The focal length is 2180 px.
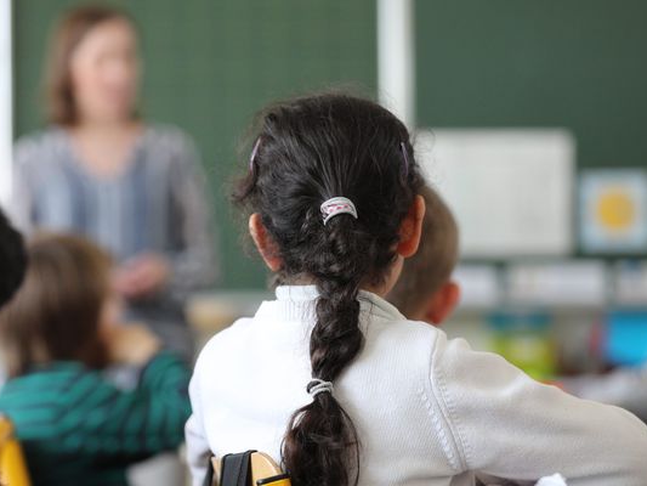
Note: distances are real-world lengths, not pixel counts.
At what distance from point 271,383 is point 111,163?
16.6 ft

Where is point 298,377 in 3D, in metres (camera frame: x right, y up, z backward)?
(-0.03, -0.15, -2.43)

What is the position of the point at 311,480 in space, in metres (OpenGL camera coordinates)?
(-0.01, -0.26, -2.36)

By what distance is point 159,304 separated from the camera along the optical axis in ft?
23.4

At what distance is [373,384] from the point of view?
238 centimetres

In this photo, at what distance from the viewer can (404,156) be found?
2537 millimetres

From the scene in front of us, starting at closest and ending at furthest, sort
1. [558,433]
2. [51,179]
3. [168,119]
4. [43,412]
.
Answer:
[558,433] → [43,412] → [51,179] → [168,119]

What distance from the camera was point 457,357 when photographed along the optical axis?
2.34 meters

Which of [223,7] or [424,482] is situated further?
[223,7]

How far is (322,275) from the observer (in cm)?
246

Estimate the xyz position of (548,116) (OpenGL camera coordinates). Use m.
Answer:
(1.00, 0.56, -9.69)

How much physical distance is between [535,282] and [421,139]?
6769 millimetres

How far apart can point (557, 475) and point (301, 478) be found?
0.27 metres

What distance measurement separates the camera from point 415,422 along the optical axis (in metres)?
2.35

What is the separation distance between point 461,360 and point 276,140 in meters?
0.39

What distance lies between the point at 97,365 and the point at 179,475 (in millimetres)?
1532

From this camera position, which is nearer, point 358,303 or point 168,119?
point 358,303

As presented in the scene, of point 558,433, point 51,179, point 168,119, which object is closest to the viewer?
point 558,433

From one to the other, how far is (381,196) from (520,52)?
7.24 m

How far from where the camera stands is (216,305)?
904 cm

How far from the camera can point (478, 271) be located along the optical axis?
9624 mm

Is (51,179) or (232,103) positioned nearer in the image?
(51,179)

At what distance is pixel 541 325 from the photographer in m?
9.72
